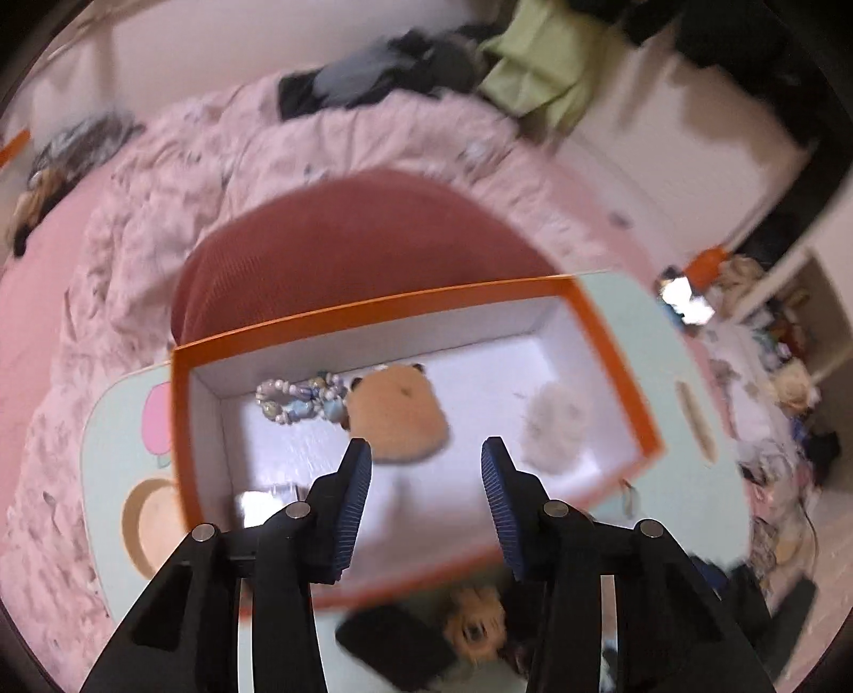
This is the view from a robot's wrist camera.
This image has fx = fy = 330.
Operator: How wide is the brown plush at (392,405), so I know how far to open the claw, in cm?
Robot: The brown plush at (392,405) is approximately 5.0 cm in width.
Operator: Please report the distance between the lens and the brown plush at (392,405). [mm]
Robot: The distance from the camera to the brown plush at (392,405) is 172 mm.
